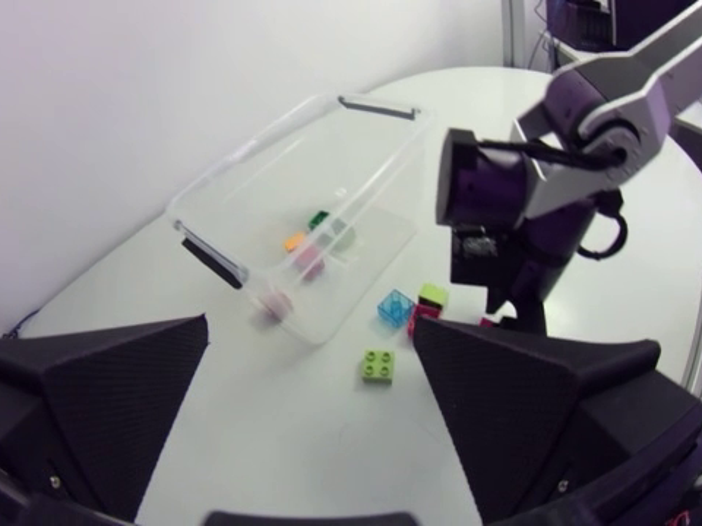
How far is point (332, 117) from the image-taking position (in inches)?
17.38

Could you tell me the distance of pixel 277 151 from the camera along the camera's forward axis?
15.66 inches

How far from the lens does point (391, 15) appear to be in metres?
0.706

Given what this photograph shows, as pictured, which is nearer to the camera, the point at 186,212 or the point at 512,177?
the point at 512,177

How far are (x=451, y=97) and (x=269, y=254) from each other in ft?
1.971

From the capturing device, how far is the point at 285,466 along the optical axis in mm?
299

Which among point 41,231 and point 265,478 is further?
point 41,231

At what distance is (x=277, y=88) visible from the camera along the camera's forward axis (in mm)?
643

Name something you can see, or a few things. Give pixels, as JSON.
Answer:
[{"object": "orange brick", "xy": [294, 240]}, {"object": "small green brick", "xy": [318, 219]}]

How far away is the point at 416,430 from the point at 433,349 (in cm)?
25.7

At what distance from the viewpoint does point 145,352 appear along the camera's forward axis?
0.208 ft

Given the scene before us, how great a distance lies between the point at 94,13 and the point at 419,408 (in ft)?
2.440

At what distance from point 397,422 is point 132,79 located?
666 mm

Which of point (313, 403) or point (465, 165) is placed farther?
point (313, 403)

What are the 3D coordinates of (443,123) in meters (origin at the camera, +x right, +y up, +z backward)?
(0.206, 0.292, -0.646)

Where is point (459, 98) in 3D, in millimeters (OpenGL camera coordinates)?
(278, 392, -709)

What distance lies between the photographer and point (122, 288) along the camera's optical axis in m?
0.500

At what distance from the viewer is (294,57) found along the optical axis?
2.042 ft
